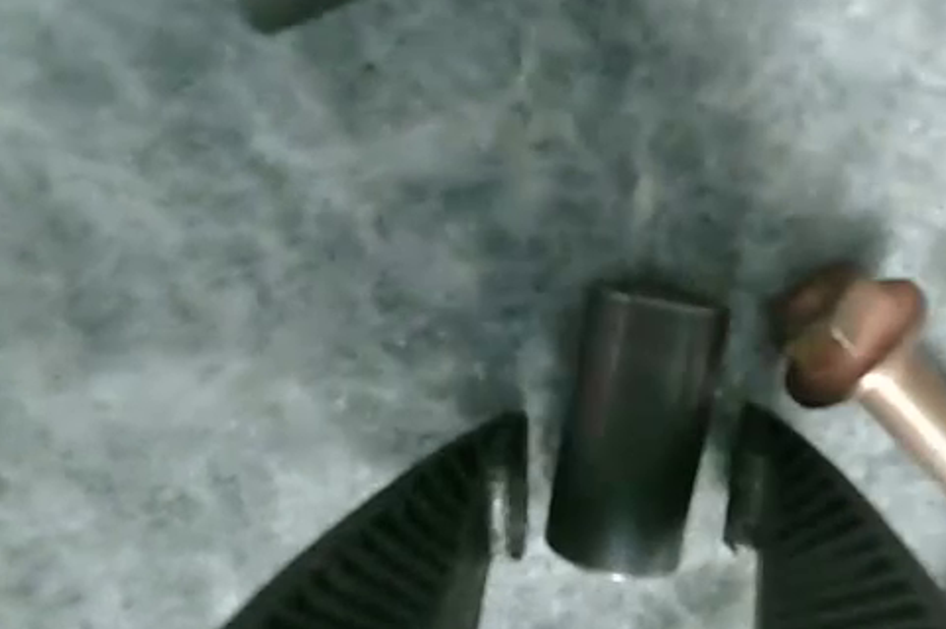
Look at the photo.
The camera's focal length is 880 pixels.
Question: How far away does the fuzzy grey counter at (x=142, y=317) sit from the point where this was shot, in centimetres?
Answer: Approx. 13.1 centimetres.

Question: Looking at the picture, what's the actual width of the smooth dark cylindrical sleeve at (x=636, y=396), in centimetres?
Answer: Approx. 2.0 centimetres.

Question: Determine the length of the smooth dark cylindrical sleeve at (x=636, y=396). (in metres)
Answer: Approx. 0.042 metres.

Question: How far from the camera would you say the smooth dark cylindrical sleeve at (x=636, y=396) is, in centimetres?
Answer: Approx. 12.2 centimetres.

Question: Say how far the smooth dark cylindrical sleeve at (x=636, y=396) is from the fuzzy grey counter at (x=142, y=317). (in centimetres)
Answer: Approx. 7.3 centimetres.

